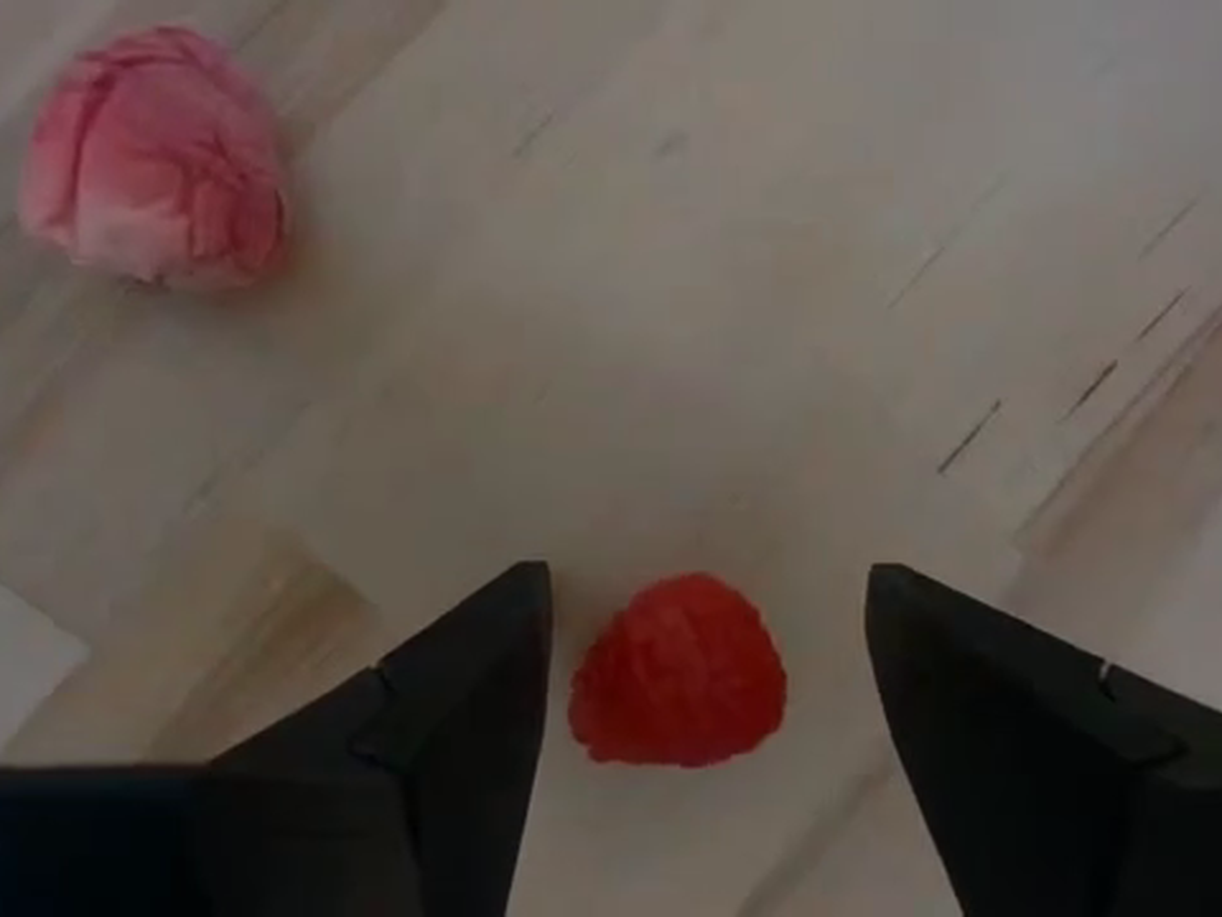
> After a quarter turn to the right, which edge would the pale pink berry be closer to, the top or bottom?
top
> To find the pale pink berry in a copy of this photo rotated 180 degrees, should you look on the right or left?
right
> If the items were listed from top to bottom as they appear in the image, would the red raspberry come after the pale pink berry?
yes
